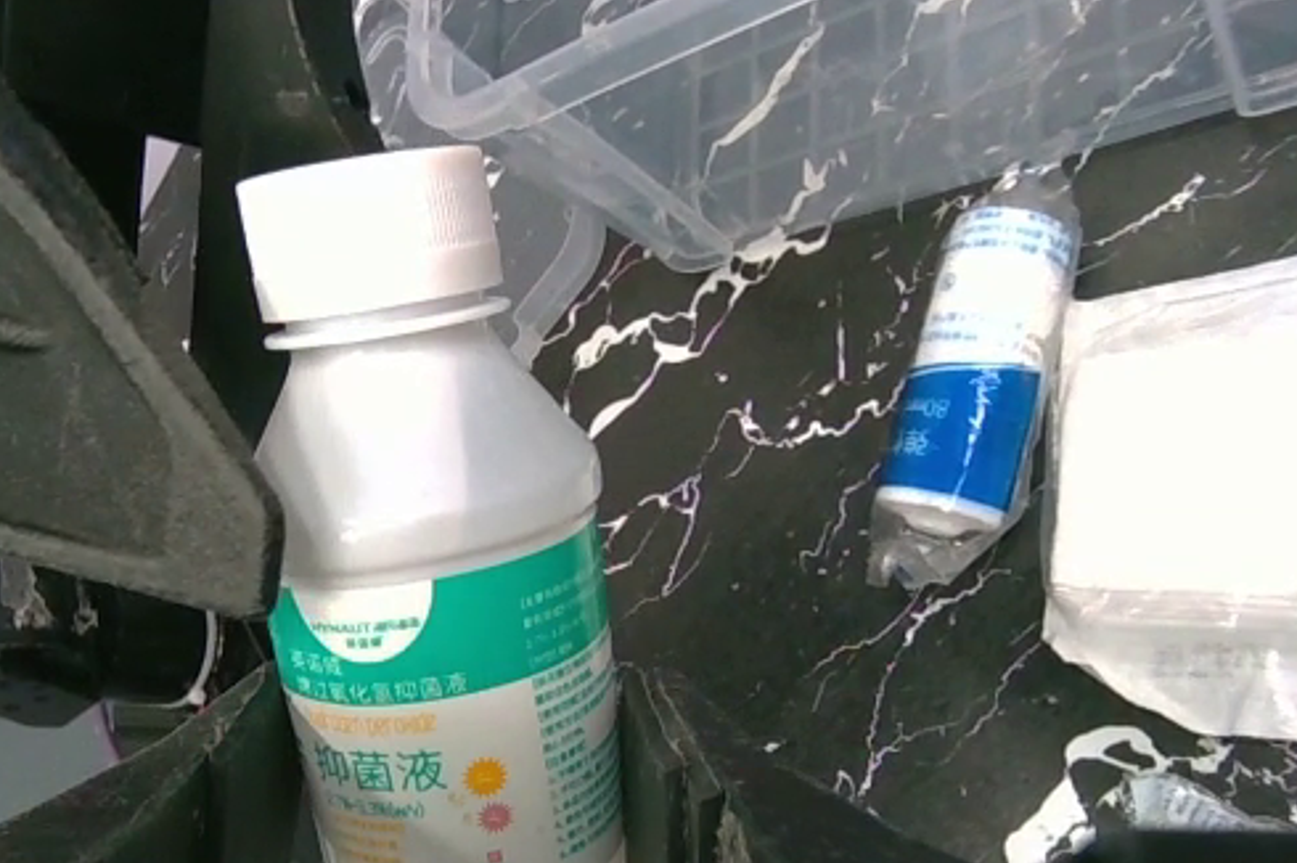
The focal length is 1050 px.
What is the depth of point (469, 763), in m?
0.120
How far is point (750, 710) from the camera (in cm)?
32.3
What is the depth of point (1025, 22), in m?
0.228
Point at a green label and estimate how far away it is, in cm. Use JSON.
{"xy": [483, 628], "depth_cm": 11.6}
